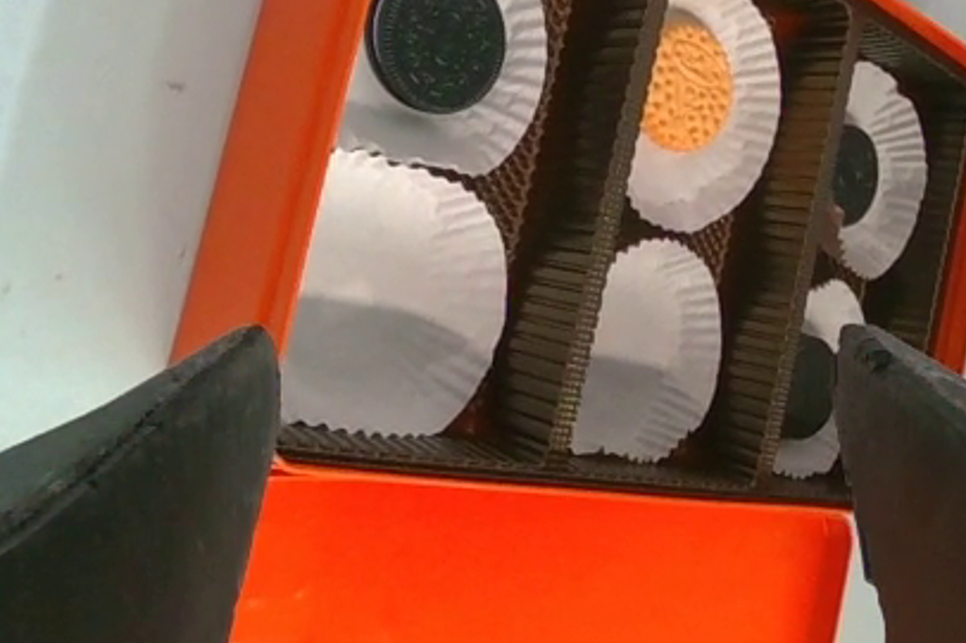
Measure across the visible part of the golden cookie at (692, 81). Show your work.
Physical size ≈ 4.8 cm
Edges: (679, 150), (704, 26)
Size in pixels = √((704 − 679)² + (150 − 26)²) = 126 px
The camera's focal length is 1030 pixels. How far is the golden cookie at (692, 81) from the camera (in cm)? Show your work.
Distance from the camera = focal length × physical size / size in pixels = 1030 × 4.8 / 126 = 39.2 cm
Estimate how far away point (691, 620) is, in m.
0.429
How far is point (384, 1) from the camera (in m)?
0.301
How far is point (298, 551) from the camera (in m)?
0.311
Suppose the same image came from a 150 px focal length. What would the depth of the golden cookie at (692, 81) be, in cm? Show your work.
Distance from the camera = focal length × physical size / size in pixels = 150 × 4.8 / 126 = 5.7 cm
